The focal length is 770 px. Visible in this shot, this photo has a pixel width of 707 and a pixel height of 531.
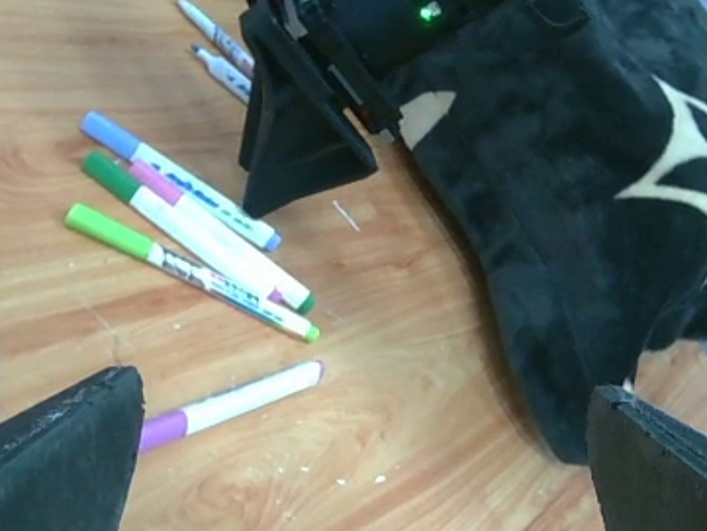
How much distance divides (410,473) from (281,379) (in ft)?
0.300

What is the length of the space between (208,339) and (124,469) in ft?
0.795

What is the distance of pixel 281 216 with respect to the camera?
47.0cm

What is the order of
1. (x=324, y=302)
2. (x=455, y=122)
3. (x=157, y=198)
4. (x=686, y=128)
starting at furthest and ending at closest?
(x=455, y=122) > (x=686, y=128) > (x=324, y=302) > (x=157, y=198)

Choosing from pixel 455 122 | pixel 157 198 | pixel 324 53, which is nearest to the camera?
pixel 324 53

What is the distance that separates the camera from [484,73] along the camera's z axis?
0.538 metres

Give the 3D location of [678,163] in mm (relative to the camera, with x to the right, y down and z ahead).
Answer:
(201, -63, 472)

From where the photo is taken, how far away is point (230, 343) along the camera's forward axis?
0.386 meters

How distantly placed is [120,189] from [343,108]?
4.77 inches

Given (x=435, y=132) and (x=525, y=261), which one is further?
(x=435, y=132)

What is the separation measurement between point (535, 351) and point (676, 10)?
0.281 meters

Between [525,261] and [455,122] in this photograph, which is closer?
[525,261]

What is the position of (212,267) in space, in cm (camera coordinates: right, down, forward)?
(-7.5, 0.1, 40.7)

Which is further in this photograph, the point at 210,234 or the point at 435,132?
the point at 435,132

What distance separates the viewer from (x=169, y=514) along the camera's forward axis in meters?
0.313

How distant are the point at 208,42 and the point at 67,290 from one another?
25.1cm

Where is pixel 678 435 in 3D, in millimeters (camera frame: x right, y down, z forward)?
(47, 25, 109)

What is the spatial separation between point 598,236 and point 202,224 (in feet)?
0.791

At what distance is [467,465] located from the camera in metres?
0.441

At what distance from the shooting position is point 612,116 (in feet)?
1.598

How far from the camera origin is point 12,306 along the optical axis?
0.326 m

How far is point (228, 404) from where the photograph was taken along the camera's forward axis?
1.154 ft

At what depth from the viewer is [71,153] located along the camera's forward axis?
39.8cm
